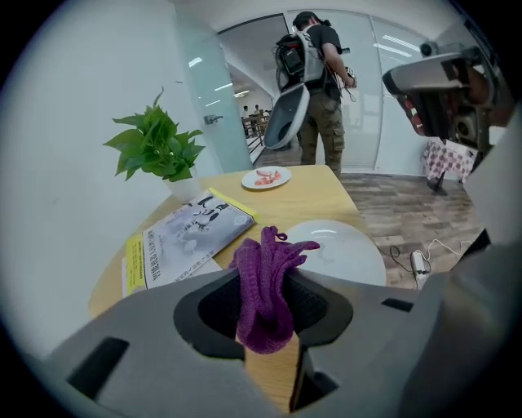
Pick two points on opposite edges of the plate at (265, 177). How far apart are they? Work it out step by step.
Actual size ~ 15.0 cm
Edges: (242, 177), (289, 177)
Apparent size = 289 - 242 = 47 px
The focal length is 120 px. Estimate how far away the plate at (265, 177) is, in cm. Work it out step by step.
Distance from the camera = focal length * actual size / apparent size = 120 * 15.0 / 47 = 38.3 cm
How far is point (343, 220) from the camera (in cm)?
19.8
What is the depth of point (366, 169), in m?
1.564
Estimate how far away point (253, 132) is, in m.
3.605
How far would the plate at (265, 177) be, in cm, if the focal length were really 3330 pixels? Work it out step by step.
Distance from the camera = focal length * actual size / apparent size = 3330 * 15.0 / 47 = 1062.8 cm
